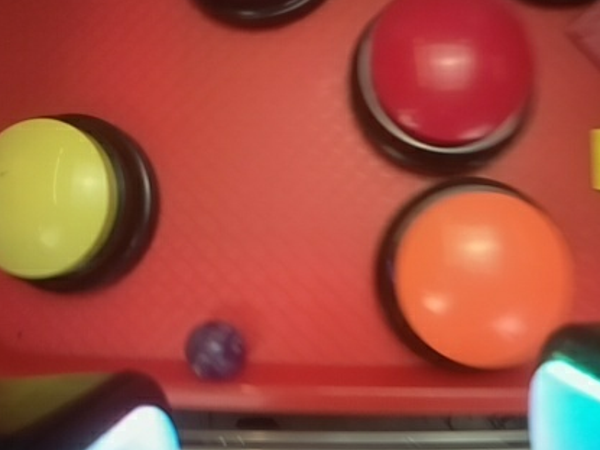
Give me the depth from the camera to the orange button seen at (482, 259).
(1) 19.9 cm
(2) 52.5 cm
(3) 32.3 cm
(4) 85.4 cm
1

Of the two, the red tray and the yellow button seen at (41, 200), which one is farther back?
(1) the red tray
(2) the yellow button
1

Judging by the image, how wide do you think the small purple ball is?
2.7 cm

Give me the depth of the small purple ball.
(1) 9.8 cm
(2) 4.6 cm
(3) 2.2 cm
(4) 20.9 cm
4

